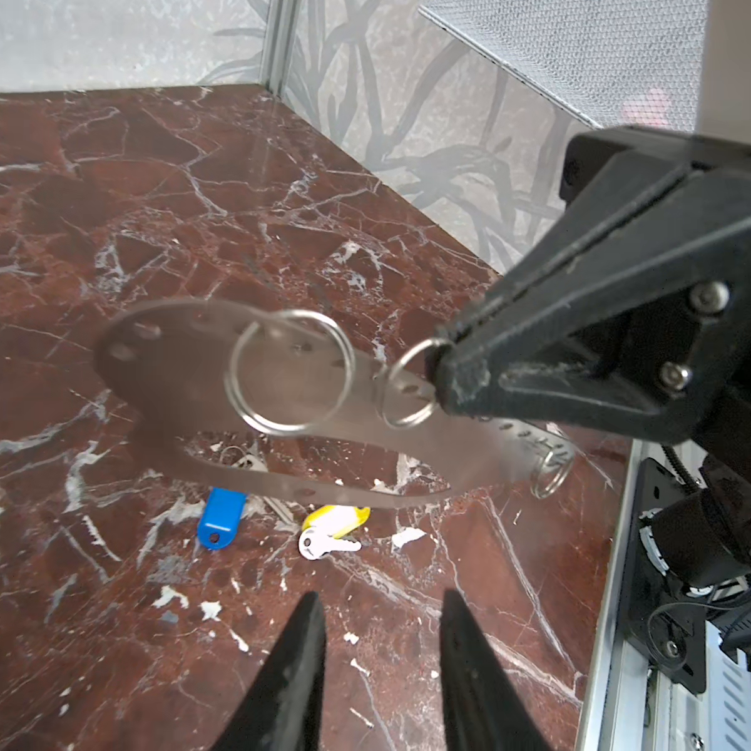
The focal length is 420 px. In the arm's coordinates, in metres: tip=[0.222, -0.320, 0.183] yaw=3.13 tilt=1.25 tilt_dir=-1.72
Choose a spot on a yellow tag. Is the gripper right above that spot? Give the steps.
Yellow tag: at (335, 520)
Where the gripper would land: (250, 722)
Gap right in the picture ≈ 0.034 m
Gap up in the picture ≈ 0.099 m
Picture right, in the arm's axes = (cos(yaw), sin(yaw)) = (cos(3.13), sin(3.13)) = (-1.000, 0.012)
Picture up, in the arm's axes = (-sin(yaw), cos(yaw)) = (-0.012, -1.000)
Move = gap right × picture right + gap up × picture up = 0.034 × (-1.000, 0.012) + 0.099 × (-0.012, -1.000) = (-0.035, -0.099) m
Goal = tip + move = (0.222, -0.320) + (-0.035, -0.099) = (0.187, -0.419) m
Distance to move = √((-0.035)² + (-0.099)²) = 0.105 m
Lined up (within 0.02 m)? 0.105 ≥ 0.02, so no
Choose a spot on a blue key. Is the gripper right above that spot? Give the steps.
Blue key: at (223, 509)
Where the gripper would land: (250, 722)
Gap right in the picture ≈ -0.037 m
Gap up in the picture ≈ 0.098 m
Picture right, in the arm's axes = (cos(yaw), sin(yaw)) = (cos(3.13), sin(3.13)) = (-1.000, 0.012)
Picture up, in the arm's axes = (-sin(yaw), cos(yaw)) = (-0.012, -1.000)
Move = gap right × picture right + gap up × picture up = -0.037 × (-1.000, 0.012) + 0.098 × (-0.012, -1.000) = (0.036, -0.098) m
Goal = tip + move = (0.222, -0.320) + (0.036, -0.098) = (0.258, -0.418) m
Distance to move = √(0.036² + (-0.098)²) = 0.104 m
Lined up (within 0.02 m)? 0.104 ≥ 0.02, so no
